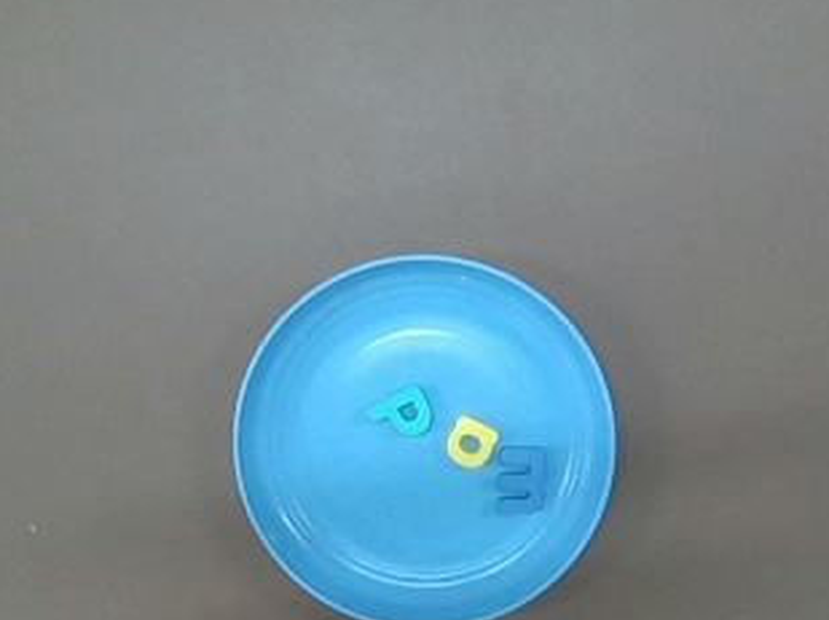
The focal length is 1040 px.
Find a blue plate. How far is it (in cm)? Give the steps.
Pixel: (427, 417)
Edges: (234, 442), (613, 442)
Size in pixels = 613 − 234 = 379 px
True size ≈ 19.6 cm
Depth = focal length × true size ÷ size in pixels = 1040 × 19.6 ÷ 379 = 53.8 cm
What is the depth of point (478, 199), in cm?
54.2
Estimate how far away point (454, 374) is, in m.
0.549
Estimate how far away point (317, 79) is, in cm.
53.4
